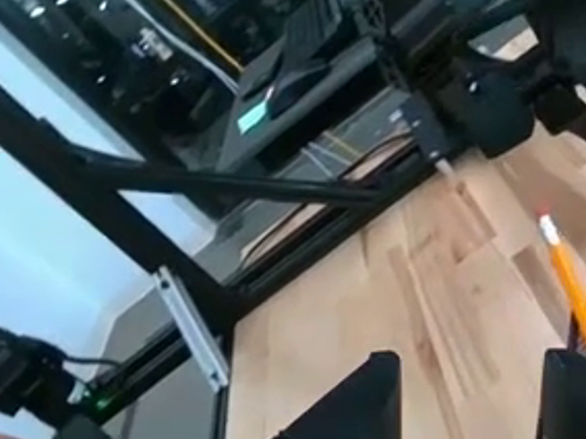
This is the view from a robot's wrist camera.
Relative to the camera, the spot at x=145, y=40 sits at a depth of 374 cm.
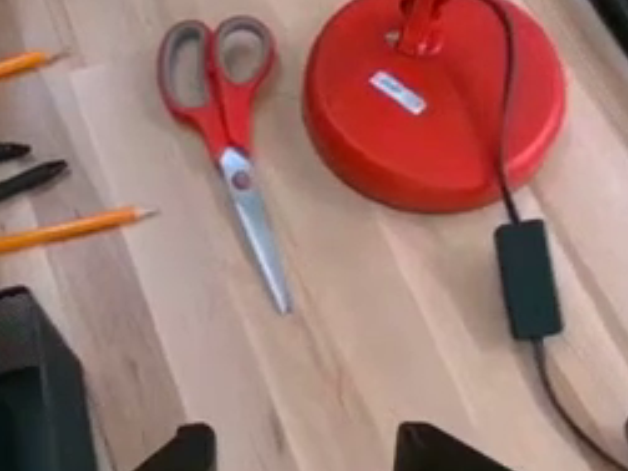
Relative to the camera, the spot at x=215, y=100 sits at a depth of 48 cm.
